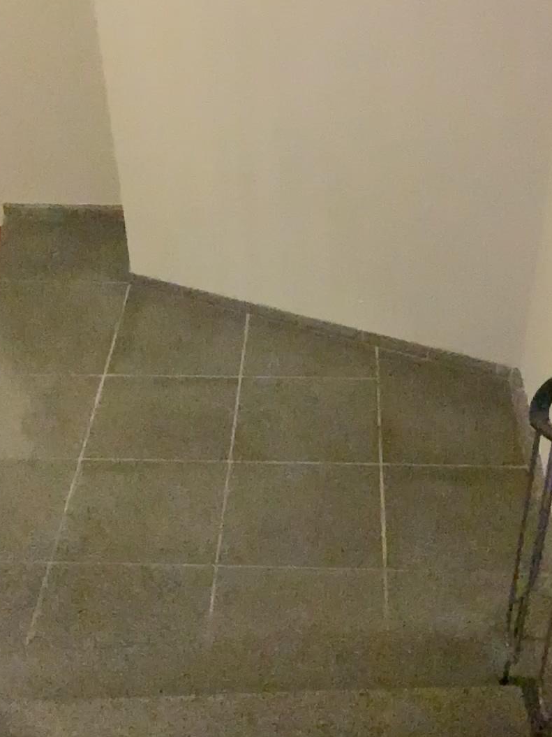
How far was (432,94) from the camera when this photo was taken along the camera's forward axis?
4104 millimetres

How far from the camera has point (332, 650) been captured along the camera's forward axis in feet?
11.2

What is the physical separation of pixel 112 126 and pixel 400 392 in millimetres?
1685

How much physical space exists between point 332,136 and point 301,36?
39cm

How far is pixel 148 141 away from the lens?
4.81 metres

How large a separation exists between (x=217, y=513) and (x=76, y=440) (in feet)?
2.37

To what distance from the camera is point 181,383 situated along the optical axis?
15.4 feet

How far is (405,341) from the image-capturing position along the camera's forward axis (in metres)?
4.80

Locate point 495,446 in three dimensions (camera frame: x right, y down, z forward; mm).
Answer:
(854, 301, 4327)

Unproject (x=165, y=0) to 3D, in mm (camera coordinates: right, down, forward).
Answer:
(-432, -1431, 4378)

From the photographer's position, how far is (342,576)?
3761mm

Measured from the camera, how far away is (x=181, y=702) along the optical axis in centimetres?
308

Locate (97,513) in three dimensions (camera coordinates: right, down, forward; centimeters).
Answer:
(-66, 53, 406)

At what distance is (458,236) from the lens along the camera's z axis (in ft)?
14.4

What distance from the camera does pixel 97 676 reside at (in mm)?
3274
